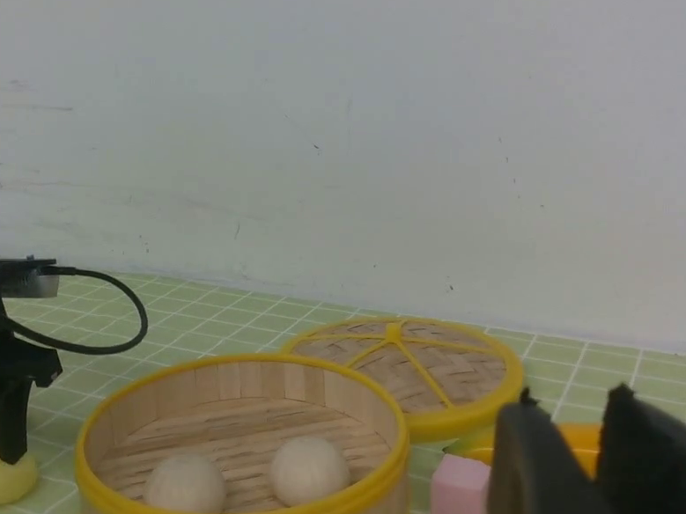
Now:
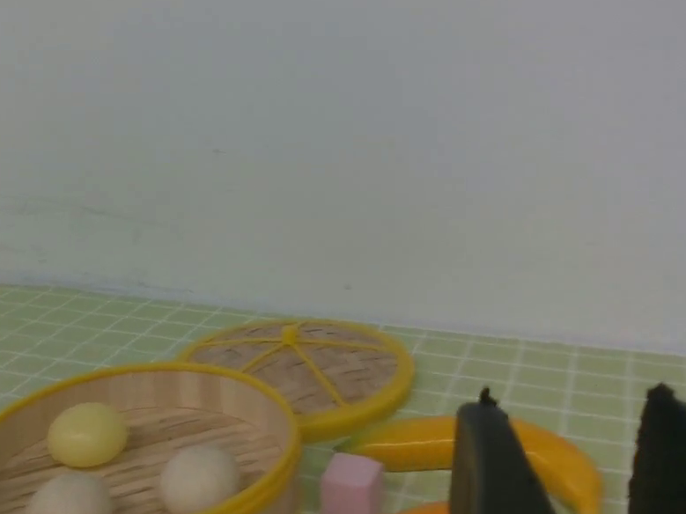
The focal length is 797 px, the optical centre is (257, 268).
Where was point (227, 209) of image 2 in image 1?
[334, 205]
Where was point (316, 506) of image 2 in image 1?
[426, 506]
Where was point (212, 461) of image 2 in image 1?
[321, 453]
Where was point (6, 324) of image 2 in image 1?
[116, 309]
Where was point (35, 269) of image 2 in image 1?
[144, 258]
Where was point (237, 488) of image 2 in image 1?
[346, 482]
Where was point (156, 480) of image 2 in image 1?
[266, 467]
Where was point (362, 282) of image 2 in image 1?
[469, 283]
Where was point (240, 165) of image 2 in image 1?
[350, 161]
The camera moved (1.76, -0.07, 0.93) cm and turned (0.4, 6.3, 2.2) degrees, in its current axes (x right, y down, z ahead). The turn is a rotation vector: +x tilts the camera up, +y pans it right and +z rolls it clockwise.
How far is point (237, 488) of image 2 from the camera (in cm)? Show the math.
Same point in image 1: (346, 482)
Lens distortion: small
With the camera's turn undone = (346, 482) rotated by (-0.4, -6.3, -2.2) degrees = (266, 485)
Shift in x = 266 − 237 = 29 px
Pixels from centre = 266 − 257 = 9 px
Depth = (focal length × move right − pixels from centre × move ahead) / shift = (797 × 1.76 − 9 × 0.93) / 29 = (1402.72 − 8.37) / 29 = 1394.35 / 29 = 48.1 cm
